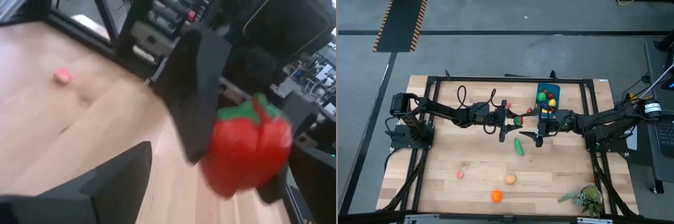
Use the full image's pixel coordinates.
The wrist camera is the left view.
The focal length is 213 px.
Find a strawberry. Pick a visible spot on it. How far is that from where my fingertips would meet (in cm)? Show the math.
Where the fingertips would meet: at (216, 152), depth ≈ 10.9 cm
Strawberry: at (249, 147), depth ≈ 9.5 cm
Ahead = object depth - fingertip depth = 9.5 - 10.9 = -1.4 cm
Right of the fingertips ≈ 1.4 cm
Down from the fingertips ≈ -0.4 cm
Straight-line distance = √(ahead² + right² + down²) = √((-1.4)² + 1.4² + (-0.4)²) = 2.0 cm
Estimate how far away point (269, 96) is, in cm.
17.5
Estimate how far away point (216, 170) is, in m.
0.10
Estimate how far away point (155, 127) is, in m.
0.46
